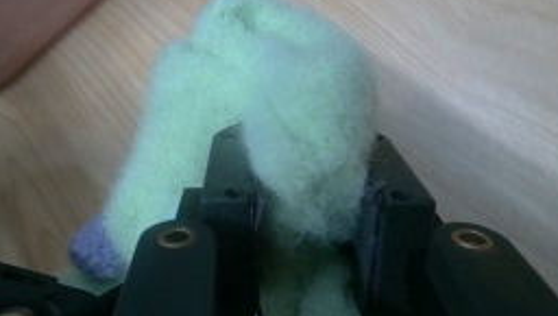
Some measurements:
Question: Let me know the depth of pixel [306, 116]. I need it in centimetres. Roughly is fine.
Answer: 8 centimetres

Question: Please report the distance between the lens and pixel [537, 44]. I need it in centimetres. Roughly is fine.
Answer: 15 centimetres

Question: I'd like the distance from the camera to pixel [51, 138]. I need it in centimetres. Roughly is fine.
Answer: 21 centimetres

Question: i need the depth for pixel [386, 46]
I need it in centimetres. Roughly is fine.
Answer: 17 centimetres

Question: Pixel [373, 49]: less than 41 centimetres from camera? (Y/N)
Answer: Y

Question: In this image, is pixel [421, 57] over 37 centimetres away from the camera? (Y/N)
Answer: N

